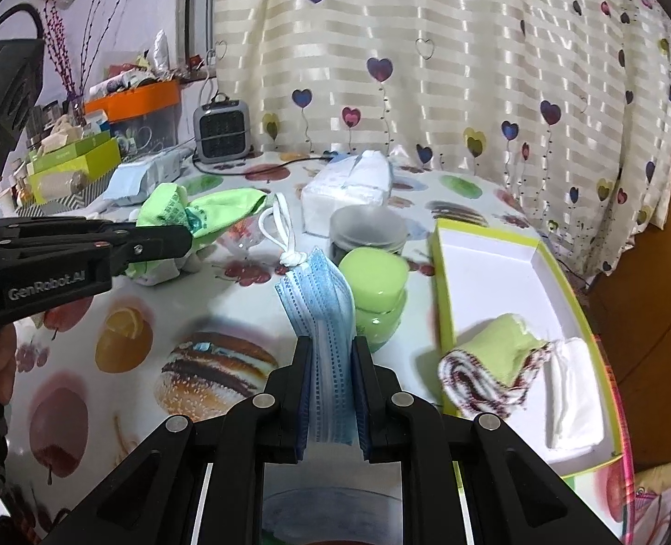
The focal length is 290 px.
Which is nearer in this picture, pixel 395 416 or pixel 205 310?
pixel 395 416

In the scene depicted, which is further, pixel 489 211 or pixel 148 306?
pixel 489 211

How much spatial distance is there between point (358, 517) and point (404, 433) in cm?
10.7

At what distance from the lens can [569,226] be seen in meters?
0.639

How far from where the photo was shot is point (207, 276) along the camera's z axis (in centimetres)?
26.7

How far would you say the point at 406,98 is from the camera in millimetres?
560

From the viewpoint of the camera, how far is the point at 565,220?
63.6 cm

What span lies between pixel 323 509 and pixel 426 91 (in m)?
0.711

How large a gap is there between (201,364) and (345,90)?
0.623 m

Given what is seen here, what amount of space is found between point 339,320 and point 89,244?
0.104 metres

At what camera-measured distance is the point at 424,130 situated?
0.591m

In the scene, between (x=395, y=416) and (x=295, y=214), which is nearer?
(x=395, y=416)

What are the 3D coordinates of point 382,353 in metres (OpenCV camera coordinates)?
(0.037, 0.062, 0.212)

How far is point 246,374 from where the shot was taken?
0.190 m

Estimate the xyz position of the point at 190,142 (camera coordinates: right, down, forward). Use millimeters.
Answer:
(-437, -398, 722)

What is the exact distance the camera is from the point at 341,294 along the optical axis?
121 mm

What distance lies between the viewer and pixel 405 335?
225 millimetres
